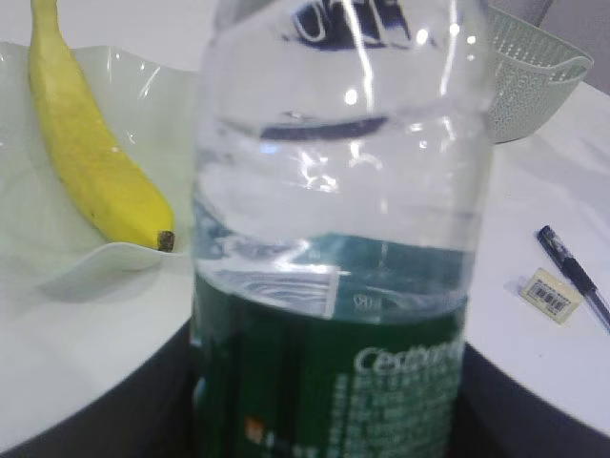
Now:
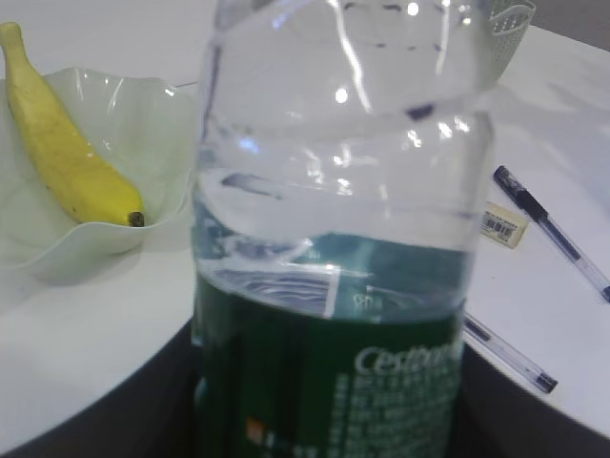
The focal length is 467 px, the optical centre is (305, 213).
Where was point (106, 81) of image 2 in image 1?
[142, 67]
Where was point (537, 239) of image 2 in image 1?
[586, 318]
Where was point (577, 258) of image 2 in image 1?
out of view
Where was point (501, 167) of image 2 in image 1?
[547, 227]
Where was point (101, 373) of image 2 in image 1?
hidden
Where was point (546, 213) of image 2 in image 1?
[594, 287]
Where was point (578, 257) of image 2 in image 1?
out of view
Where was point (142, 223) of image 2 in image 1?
[172, 245]
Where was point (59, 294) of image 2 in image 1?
[61, 311]
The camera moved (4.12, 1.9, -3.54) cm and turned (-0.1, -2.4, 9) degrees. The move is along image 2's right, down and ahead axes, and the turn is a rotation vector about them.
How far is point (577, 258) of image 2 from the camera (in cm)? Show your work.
Same point in image 1: out of view, so can't triangulate
Depth: about 33.7 cm
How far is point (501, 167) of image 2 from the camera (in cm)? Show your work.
Same point in image 1: (547, 227)
Lens distortion: small
Corrected for the turn = (547, 227) rotated by (0.1, 2.4, -9) degrees = (571, 186)
Shift in x = 571 - 501 = 70 px
Pixels from centre = 571 - 305 = 266 px
Depth = (focal length * move right - pixels from centre * move ahead) / shift = (467 * 4.12 - 266 * (-3.54)) / 70 = (1924.04 - (-941.64)) / 70 = 2865.68 / 70 = 40.9 cm
